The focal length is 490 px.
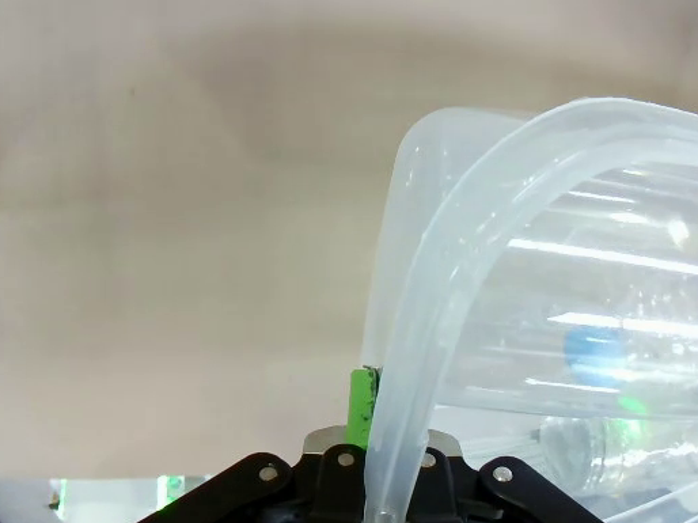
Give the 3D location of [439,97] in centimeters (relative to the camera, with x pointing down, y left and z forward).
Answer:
(-10.4, -5.6, 29.5)

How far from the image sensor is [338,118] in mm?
291

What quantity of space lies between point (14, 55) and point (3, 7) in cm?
3.2

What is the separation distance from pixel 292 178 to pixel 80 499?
1.547 feet

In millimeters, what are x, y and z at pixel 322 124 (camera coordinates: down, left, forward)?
(-83, 16, 290)

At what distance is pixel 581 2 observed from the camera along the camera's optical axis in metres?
0.28

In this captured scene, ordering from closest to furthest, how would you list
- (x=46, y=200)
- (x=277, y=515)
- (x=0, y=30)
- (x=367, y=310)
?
(x=277, y=515) → (x=0, y=30) → (x=46, y=200) → (x=367, y=310)

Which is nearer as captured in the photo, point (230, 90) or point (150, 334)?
point (230, 90)

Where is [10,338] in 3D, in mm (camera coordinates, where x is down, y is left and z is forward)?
(56, 261, 313)

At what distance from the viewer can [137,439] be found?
0.38m

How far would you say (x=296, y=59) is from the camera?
269mm

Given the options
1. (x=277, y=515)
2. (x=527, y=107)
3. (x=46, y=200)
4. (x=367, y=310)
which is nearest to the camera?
(x=277, y=515)

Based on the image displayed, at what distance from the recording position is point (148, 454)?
39.3 centimetres

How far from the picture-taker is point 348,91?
0.931 feet

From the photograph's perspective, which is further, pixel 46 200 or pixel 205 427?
pixel 205 427

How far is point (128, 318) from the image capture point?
1.071 feet

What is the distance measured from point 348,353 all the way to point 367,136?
17.0cm

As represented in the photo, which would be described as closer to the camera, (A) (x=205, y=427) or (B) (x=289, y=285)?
(B) (x=289, y=285)

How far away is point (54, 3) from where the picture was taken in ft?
0.72

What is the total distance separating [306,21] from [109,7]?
0.12m

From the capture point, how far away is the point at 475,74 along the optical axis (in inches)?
11.46

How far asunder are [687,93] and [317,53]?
30.2 cm

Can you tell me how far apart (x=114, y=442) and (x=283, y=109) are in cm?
31.5
